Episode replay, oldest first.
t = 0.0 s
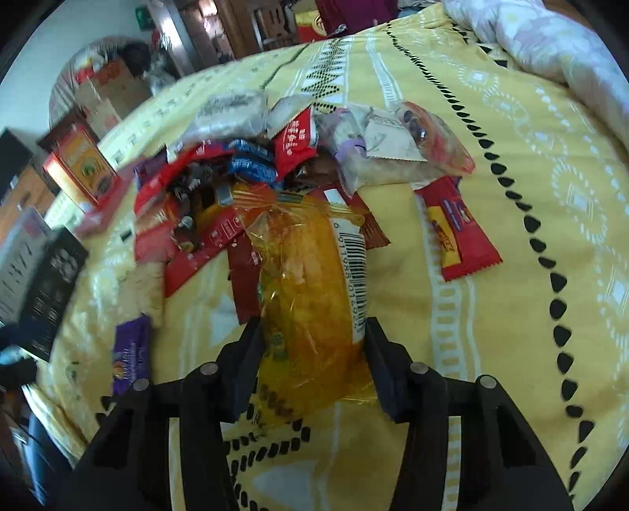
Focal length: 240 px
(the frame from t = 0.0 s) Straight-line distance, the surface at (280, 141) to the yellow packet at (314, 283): 14.8 cm.
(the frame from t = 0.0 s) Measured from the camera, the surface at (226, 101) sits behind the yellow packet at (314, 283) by 11.0 cm.
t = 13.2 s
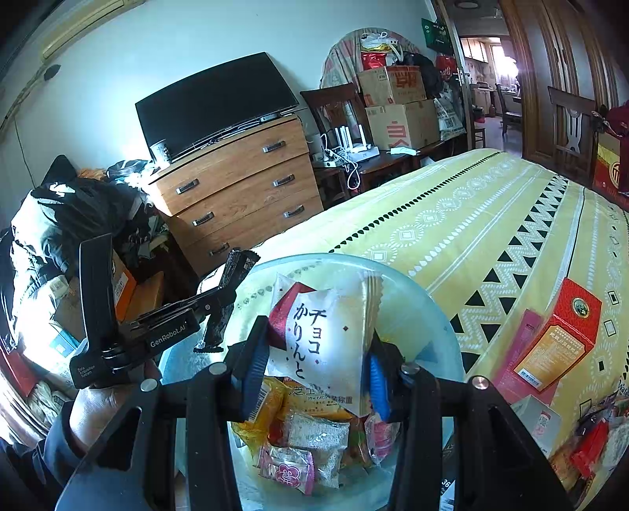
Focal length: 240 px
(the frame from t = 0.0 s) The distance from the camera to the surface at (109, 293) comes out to 19.1 cm.
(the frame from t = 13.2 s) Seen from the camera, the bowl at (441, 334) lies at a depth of 22.2 cm.
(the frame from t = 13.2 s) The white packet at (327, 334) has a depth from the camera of 9.2 cm.
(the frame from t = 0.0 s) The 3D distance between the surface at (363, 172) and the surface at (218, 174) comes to 13.2 cm.
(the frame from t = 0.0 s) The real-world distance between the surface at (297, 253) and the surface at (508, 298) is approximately 12.6 cm.
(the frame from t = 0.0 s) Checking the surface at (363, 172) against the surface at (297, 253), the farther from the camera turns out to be the surface at (363, 172).
